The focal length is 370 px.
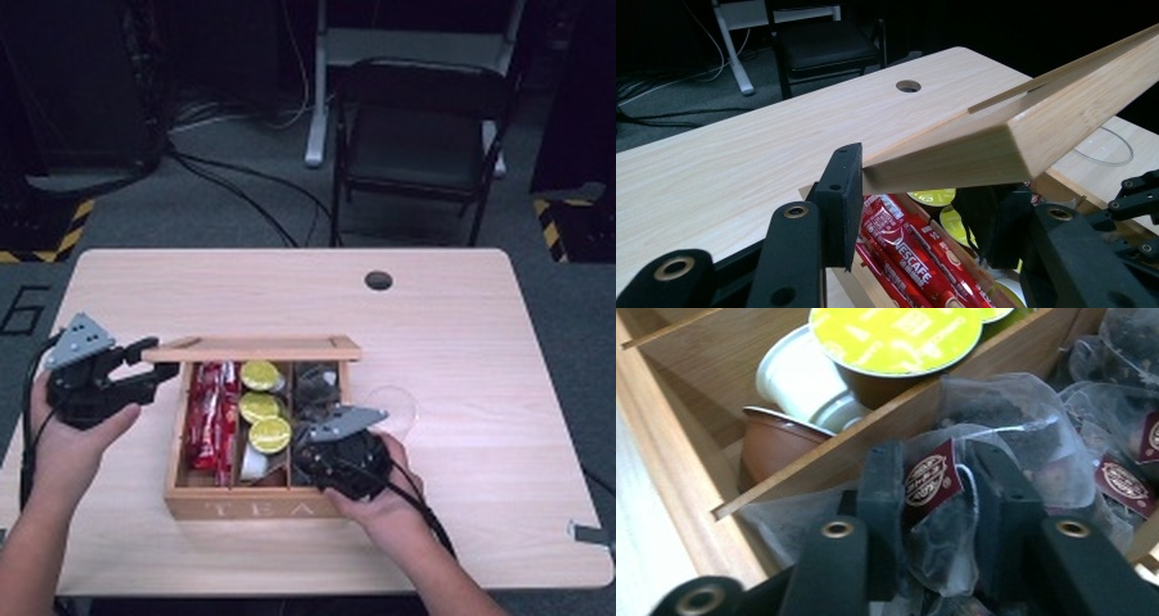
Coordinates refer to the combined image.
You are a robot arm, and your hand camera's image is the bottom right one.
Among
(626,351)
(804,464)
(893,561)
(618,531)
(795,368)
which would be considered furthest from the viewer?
(618,531)

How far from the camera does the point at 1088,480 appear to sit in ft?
0.301

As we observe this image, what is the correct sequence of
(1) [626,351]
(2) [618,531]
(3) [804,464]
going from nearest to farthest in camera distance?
(3) [804,464], (1) [626,351], (2) [618,531]

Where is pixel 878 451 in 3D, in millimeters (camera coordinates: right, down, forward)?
(-2, -3, 99)

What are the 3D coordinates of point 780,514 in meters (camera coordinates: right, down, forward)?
(-0.027, 0.013, 0.096)

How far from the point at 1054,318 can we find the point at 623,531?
19.7 centimetres

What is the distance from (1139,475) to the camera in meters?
0.125

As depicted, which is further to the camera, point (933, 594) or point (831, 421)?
point (831, 421)

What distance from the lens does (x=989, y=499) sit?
7.3cm

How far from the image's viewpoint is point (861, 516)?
2.76 inches

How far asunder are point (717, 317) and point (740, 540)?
8.0 centimetres

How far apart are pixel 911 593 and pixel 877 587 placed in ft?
0.102

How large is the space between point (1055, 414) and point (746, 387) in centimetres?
11.7

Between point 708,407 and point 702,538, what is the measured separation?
7.7cm

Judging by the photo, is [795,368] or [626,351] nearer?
[626,351]

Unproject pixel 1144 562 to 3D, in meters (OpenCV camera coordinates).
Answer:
(0.057, 0.022, 0.080)

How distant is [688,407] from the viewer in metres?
0.140

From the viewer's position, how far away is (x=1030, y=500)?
0.220ft

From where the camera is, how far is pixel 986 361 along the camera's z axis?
11.5 centimetres

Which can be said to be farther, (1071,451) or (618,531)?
(618,531)

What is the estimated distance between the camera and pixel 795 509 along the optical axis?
0.319 ft

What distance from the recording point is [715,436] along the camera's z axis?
15.9 cm

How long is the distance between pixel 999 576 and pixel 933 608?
0.036 m
